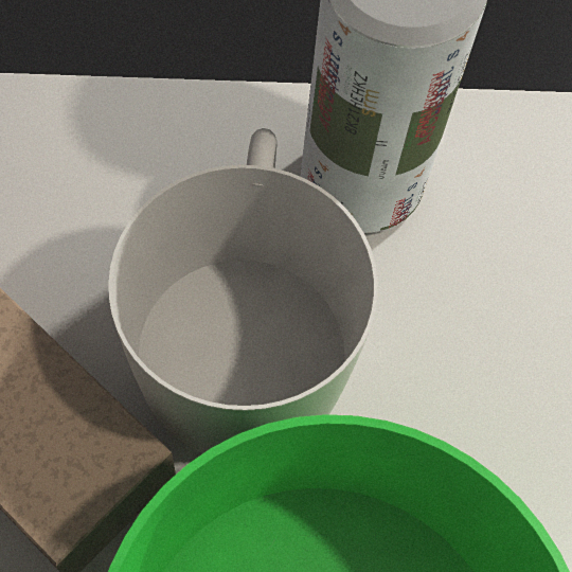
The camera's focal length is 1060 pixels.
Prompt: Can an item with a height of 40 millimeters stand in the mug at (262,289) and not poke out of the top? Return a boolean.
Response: true

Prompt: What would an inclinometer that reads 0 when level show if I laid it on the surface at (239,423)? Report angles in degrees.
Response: 88

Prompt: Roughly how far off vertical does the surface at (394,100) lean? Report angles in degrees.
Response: 0

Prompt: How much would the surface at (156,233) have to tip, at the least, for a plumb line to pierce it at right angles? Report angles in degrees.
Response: 88

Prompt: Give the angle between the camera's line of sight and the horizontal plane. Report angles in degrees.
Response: 65

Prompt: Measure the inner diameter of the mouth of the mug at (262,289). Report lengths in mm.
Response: 88

